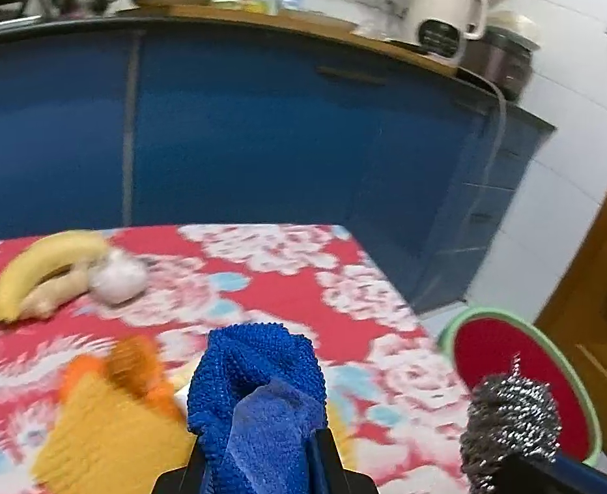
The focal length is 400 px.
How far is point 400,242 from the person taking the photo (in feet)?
3.415

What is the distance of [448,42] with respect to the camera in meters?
0.870

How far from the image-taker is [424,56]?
75.5cm

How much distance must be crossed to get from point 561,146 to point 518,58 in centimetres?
31.8

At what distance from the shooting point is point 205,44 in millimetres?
513

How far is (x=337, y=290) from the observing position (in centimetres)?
42.3

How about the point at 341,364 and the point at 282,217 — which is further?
the point at 282,217

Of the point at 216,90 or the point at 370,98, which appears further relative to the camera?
the point at 370,98

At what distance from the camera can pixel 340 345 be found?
34.9 cm

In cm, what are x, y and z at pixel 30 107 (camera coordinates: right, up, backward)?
(-34.1, 20.3, -41.6)

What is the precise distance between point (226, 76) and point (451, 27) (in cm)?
63.5

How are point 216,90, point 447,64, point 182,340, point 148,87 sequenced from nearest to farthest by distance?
point 182,340
point 148,87
point 216,90
point 447,64

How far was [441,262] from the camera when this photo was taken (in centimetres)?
123.1

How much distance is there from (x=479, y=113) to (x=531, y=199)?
1.632 ft

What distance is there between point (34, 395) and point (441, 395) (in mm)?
334

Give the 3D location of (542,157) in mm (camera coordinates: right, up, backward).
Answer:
(811, 348, -1189)

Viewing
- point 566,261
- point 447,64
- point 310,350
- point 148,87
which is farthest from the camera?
point 566,261

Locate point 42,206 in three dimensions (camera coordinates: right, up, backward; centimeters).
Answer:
(-36.9, 7.7, -49.3)

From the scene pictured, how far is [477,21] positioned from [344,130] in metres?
0.586

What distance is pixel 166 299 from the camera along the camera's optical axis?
0.350m

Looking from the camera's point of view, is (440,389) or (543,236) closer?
(440,389)

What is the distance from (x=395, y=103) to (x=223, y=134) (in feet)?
1.185

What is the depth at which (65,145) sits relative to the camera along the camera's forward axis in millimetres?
472
